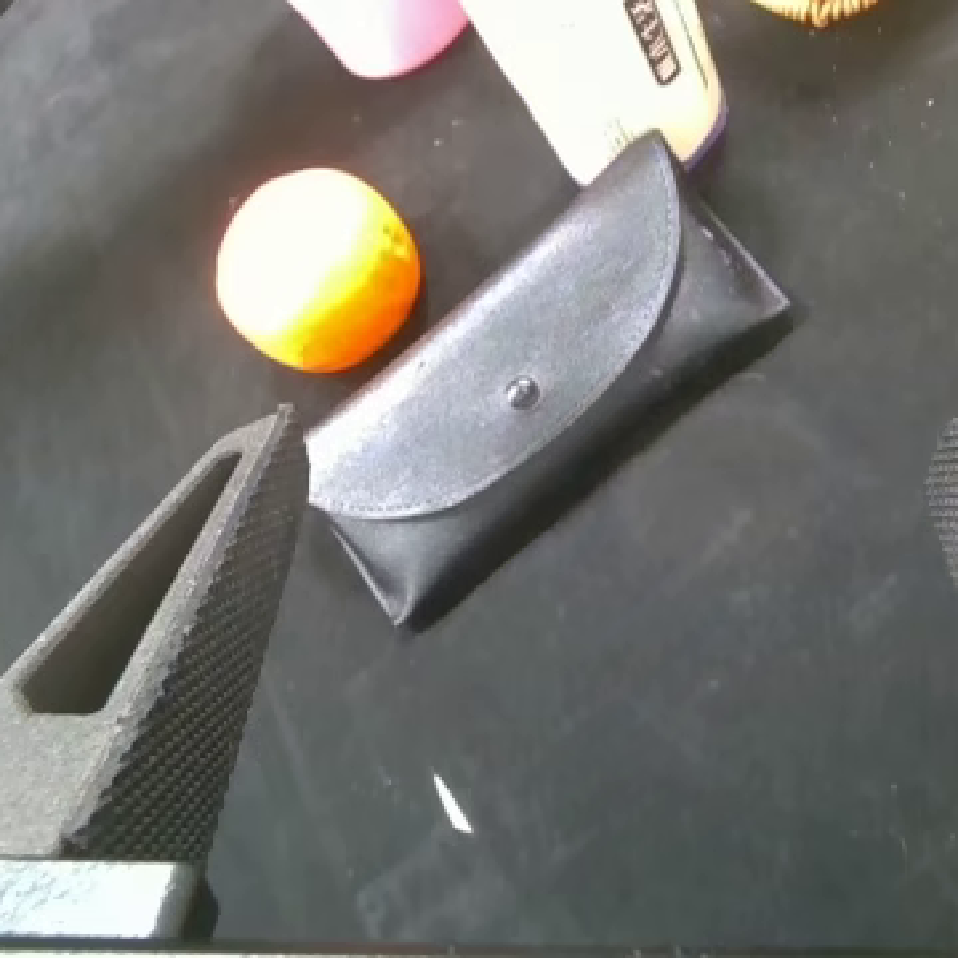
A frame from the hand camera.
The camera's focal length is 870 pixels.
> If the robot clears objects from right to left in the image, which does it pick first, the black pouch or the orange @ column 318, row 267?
the black pouch
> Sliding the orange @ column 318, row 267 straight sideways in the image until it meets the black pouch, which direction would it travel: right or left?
right
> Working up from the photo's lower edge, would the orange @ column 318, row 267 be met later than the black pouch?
yes
